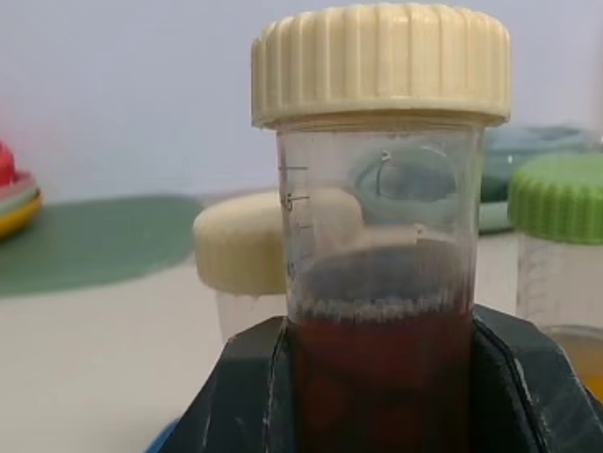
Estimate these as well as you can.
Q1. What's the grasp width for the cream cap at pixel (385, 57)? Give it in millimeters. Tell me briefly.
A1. The estimated width of the cream cap at pixel (385, 57) is 11 mm.

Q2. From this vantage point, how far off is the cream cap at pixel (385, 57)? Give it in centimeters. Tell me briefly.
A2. The camera sees the cream cap at pixel (385, 57) at a depth of 7.0 cm.

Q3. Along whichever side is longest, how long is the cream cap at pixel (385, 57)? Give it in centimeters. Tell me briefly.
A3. The actual length of the cream cap at pixel (385, 57) is close to 3.1 cm.

